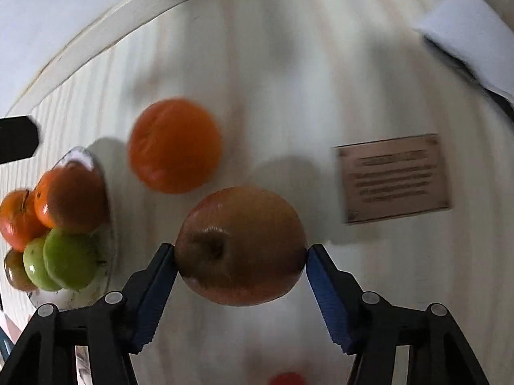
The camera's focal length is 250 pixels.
- closer to viewer the apple seen at (x=241, y=242) vs the orange seen at (x=174, y=144): The apple.
- the fruit bowl seen at (x=66, y=298) z distance from camera: 8.2 inches.
- the apple seen at (x=241, y=242) width across: 2.2 inches.
